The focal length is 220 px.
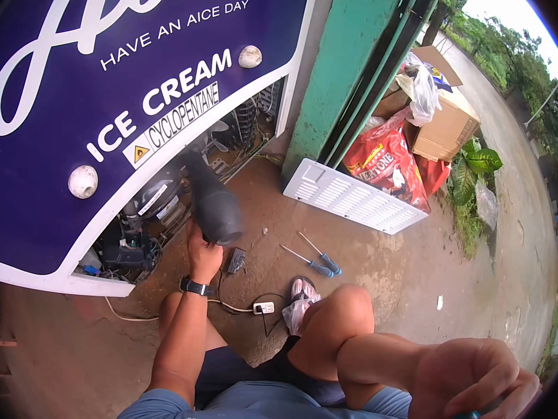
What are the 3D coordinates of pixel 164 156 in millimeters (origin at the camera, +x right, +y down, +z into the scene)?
(-171, -79, 283)

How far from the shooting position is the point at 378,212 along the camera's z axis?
0.863 meters

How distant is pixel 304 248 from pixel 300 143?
17.06 inches

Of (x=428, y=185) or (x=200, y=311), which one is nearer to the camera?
(x=200, y=311)

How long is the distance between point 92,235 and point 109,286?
17.4cm

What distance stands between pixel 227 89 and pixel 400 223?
0.944 metres

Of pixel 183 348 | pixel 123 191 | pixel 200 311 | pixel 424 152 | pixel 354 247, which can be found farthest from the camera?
pixel 354 247

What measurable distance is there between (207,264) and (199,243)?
0.150 feet

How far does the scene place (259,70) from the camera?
321 millimetres

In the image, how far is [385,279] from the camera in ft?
3.031

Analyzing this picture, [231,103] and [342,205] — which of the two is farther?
[342,205]

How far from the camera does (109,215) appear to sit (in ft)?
0.785

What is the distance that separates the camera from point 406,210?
31.28 inches

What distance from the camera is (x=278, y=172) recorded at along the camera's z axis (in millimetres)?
941

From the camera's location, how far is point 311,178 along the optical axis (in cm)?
78.3

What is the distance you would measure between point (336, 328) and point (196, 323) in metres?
0.269

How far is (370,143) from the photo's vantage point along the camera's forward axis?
1.965ft

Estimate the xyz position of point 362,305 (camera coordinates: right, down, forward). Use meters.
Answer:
(0.165, 0.186, 0.366)

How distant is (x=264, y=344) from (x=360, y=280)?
0.506m

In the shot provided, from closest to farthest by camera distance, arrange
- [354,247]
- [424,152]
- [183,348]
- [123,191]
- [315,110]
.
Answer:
[123,191] < [183,348] < [315,110] < [424,152] < [354,247]

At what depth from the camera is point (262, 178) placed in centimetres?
93.9

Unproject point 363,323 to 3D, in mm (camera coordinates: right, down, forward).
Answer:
(168, 222, 355)
